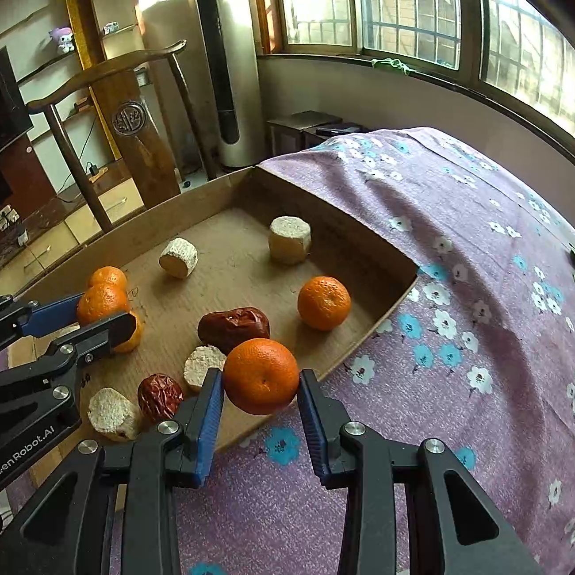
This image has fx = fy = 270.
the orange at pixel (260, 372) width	1.2 inches
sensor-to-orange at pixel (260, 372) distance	4.2 inches
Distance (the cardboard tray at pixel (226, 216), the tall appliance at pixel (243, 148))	67.9 inches
